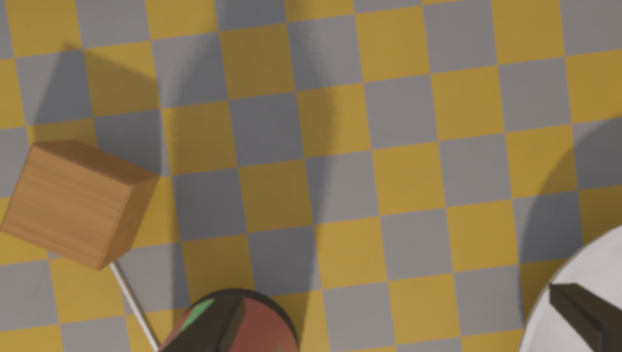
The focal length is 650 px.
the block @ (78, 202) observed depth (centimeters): 25.8
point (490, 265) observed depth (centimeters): 30.3
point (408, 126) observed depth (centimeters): 29.9
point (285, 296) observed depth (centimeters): 30.6
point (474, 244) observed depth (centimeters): 30.3
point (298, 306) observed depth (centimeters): 30.7
